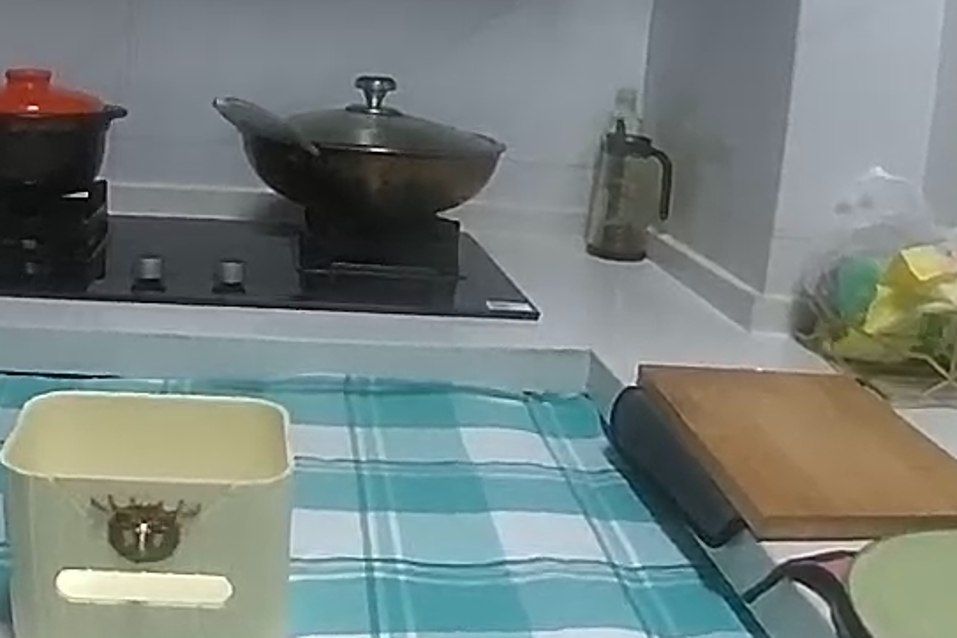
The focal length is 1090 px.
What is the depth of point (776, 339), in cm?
116.9
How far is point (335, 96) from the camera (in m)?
1.55
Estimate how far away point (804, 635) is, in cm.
60.0
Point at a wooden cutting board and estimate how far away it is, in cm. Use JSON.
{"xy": [806, 459], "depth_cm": 77.3}
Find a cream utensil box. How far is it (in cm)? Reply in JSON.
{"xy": [150, 513], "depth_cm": 55.6}
